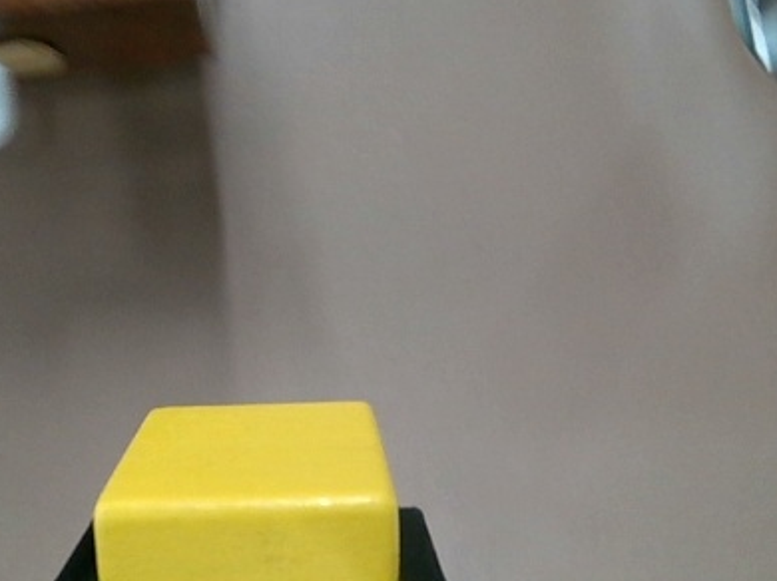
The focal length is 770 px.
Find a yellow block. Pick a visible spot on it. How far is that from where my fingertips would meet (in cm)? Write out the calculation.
Where the fingertips would meet: pixel (258, 546), depth ≈ 16.4 cm
Yellow block: pixel (246, 522), depth ≈ 12.7 cm
Forward = object depth − fingertip depth = 12.7 − 16.4 = -3.7 cm
Right of the fingertips ≈ 0.0 cm
Down from the fingertips ≈ -1.7 cm
Straight-line distance = √(forward² + right² + down²) = √((-3.7)² + 0.0² + (-1.7)²) = 4.1 cm
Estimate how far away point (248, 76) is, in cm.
44.0
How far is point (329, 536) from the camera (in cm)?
12.8
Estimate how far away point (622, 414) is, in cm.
43.0
